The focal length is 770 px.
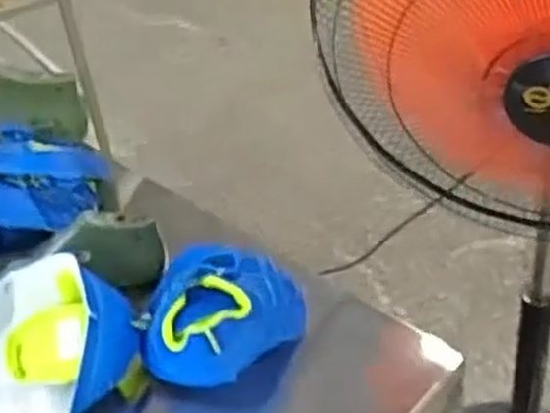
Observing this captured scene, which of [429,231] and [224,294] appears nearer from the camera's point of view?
[224,294]

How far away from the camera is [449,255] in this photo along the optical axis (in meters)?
1.999

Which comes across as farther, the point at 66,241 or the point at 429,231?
the point at 429,231

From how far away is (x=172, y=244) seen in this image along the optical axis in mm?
1040

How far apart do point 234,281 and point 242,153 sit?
1.670m

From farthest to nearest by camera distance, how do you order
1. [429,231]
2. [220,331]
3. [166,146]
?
[166,146]
[429,231]
[220,331]

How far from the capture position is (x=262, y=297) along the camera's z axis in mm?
761

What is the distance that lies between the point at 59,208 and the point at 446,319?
50.65 inches

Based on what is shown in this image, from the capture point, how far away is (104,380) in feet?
2.488

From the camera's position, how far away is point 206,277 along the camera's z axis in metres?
0.749

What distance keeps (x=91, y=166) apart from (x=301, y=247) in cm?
119.6

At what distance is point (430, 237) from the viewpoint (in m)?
2.025

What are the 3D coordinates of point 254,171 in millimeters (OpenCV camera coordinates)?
(-60, -108, 2346)

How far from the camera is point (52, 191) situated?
938mm

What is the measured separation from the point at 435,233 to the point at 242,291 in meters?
1.372

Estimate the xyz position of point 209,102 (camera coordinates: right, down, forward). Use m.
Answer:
(-0.219, -0.350, 2.599)

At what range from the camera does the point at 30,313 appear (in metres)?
0.802

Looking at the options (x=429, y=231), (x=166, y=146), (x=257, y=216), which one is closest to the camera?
(x=429, y=231)

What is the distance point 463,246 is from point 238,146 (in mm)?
795

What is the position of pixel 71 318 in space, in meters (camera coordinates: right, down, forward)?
(-0.202, 0.111, 0.793)

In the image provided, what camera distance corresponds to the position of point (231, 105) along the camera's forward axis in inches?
100.33

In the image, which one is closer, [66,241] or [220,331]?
[220,331]

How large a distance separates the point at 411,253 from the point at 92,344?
4.529 feet
